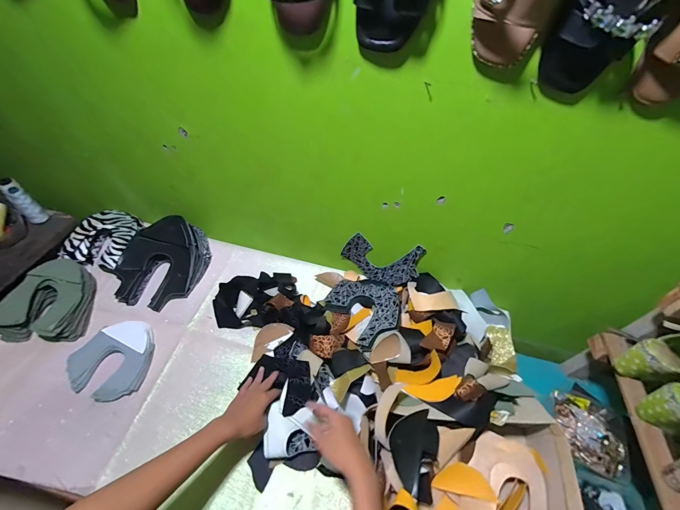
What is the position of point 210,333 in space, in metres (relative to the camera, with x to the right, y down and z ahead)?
(-0.312, 0.188, 0.722)

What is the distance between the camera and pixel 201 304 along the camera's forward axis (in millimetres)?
768

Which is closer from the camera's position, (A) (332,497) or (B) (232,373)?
(A) (332,497)

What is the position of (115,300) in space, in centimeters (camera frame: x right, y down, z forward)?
(-55.7, 11.3, 74.7)

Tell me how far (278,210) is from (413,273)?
385 millimetres

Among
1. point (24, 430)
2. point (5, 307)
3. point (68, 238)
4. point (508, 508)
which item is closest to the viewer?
point (508, 508)

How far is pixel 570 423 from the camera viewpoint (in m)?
0.71

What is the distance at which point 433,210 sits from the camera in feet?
2.46

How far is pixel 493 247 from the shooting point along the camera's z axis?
28.97 inches

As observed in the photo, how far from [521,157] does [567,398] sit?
0.61 metres

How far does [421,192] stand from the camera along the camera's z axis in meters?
0.72

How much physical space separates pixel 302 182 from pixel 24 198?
2.667ft

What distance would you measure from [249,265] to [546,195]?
0.75 meters

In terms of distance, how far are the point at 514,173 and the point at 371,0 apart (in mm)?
441

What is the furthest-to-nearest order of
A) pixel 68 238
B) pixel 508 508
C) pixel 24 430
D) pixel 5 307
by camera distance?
1. pixel 68 238
2. pixel 5 307
3. pixel 24 430
4. pixel 508 508

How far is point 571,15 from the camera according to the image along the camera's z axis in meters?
0.35

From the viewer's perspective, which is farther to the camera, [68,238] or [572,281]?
[68,238]

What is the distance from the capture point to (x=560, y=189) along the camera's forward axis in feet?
2.03

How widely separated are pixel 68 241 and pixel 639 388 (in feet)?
4.48

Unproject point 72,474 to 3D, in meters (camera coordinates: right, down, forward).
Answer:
(-0.473, 0.388, 0.531)

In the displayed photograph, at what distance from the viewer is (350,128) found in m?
0.62

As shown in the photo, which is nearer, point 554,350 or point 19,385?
point 19,385

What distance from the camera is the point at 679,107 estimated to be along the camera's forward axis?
16.21 inches
